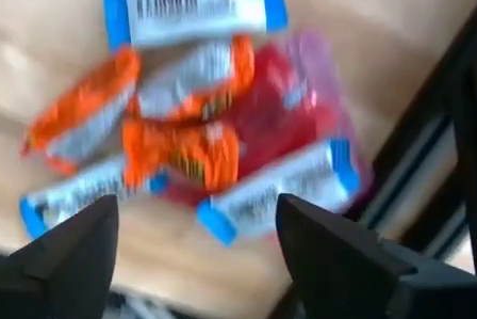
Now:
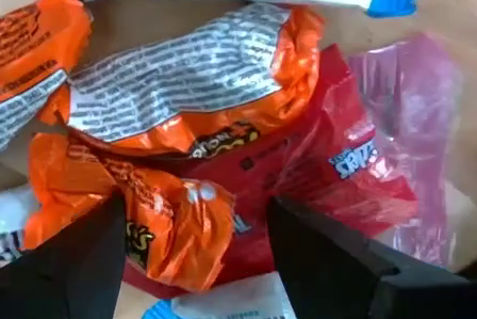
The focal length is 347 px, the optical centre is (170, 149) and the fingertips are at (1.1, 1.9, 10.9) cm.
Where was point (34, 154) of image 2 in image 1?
[124, 133]
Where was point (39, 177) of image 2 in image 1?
[128, 145]
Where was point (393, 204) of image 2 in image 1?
[322, 119]
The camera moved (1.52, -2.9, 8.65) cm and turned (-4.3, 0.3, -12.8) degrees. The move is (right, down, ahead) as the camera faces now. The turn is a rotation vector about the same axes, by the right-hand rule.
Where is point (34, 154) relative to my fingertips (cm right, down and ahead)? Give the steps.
Same point in image 1: (124, 133)
Lens distortion: small
Corrected for the turn = (124, 133) rotated by (4.3, -0.3, 12.8) degrees = (129, 97)
Parallax in x = 129 - 34 = 95 px
Pixels from centre = 129 - 170 = -41 px
Depth = (focal length * move right - pixels from centre * move ahead) / parallax = (347 * 1.52 - (-41) * 8.65) / 95 = (527.44 - (-354.65)) / 95 = 882.09 / 95 = 9.3 cm
Right of the camera = (x - centre x) * depth / focal length = (34 - 170) * 9.3 / 347 = -3.6 cm
Down from the camera = (y - centre y) * depth / focal length = (154 - 149) * 9.3 / 347 = 0.1 cm
From the fingertips = (right, down, depth) - fingertips = (-3.6, 0.1, 9.3) - (1.1, 1.9, 10.9) = (-4.7, -1.8, -1.6) cm
Would the fingertips close on that exact spot? no
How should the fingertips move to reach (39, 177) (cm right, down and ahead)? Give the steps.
Same point in image 1: (128, 145)
Lens distortion: small
Corrected for the turn = (128, 145) rotated by (4.3, -0.3, 12.8) degrees = (131, 110)
Parallax in x = 131 - 39 = 92 px
Pixels from centre = 131 - 170 = -39 px
Depth = (focal length * move right - pixels from centre * move ahead) / parallax = (347 * 1.52 - (-39) * 8.65) / 92 = (527.44 - (-337.35)) / 92 = 864.79 / 92 = 9.4 cm
Right of the camera = (x - centre x) * depth / focal length = (39 - 170) * 9.4 / 347 = -3.5 cm
Down from the camera = (y - centre y) * depth / focal length = (177 - 149) * 9.4 / 347 = 0.8 cm
From the fingertips = (right, down, depth) - fingertips = (-3.5, 0.8, 9.4) - (1.1, 1.9, 10.9) = (-4.6, -1.1, -1.5) cm
Would the fingertips close on that exact spot? maybe
